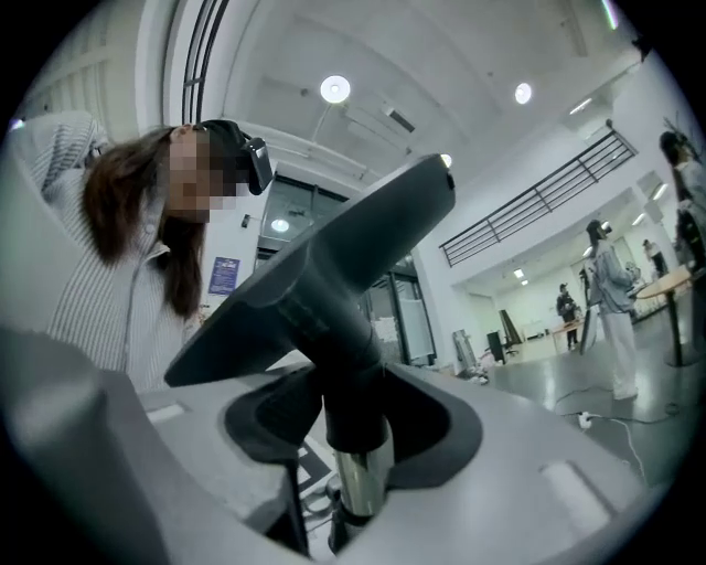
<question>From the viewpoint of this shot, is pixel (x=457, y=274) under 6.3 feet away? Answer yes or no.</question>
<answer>no</answer>
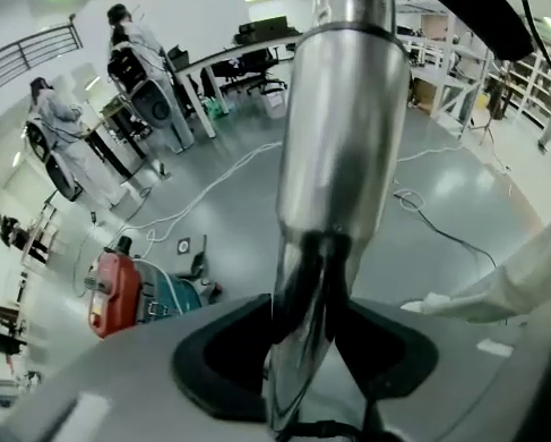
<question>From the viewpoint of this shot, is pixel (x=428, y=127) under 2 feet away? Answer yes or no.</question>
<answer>no</answer>
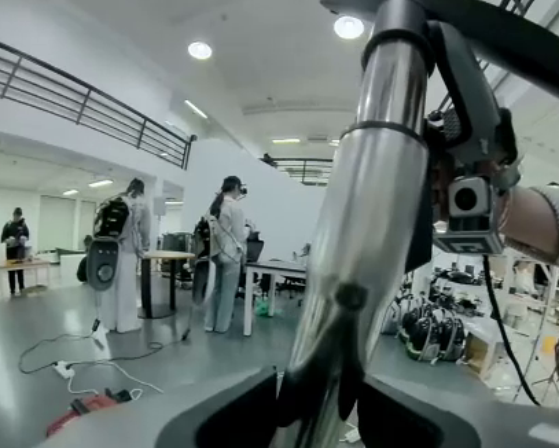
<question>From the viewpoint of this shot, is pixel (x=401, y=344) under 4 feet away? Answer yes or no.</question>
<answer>no</answer>
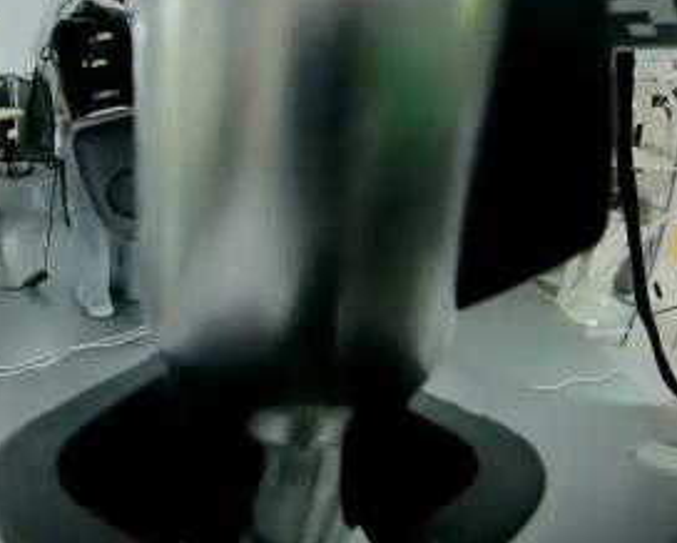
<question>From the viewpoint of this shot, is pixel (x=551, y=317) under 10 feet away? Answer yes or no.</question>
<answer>yes</answer>
